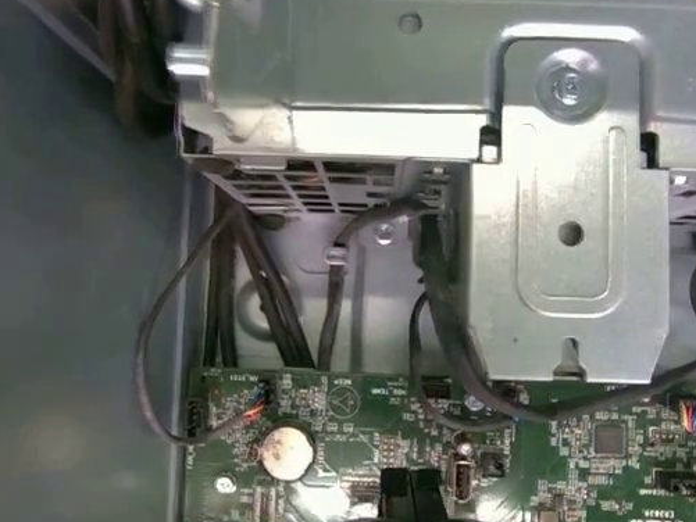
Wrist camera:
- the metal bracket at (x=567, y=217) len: 3.3 inches
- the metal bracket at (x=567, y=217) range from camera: 5.2 inches
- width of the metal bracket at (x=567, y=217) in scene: 1.9 inches
